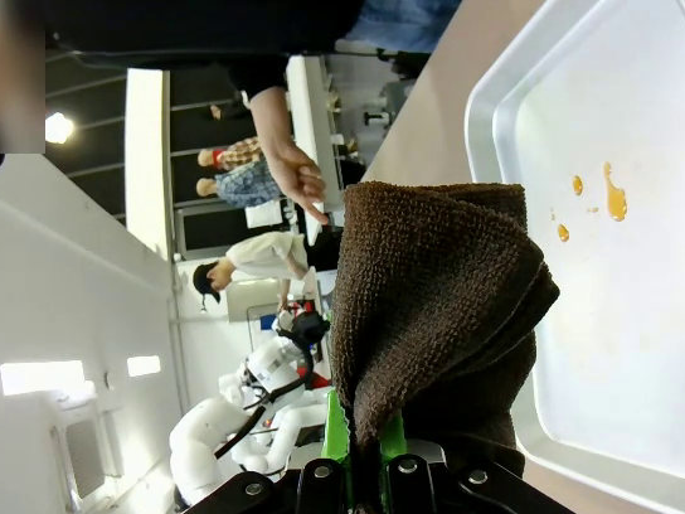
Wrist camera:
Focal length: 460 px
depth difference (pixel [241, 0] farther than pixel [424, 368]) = 0.46 m
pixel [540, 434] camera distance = 0.38 m
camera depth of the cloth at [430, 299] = 0.11 m
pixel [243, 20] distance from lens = 0.59 m
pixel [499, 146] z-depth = 0.43 m
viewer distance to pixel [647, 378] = 0.26 m
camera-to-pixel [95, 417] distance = 2.82 m
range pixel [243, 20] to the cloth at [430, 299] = 0.61 m
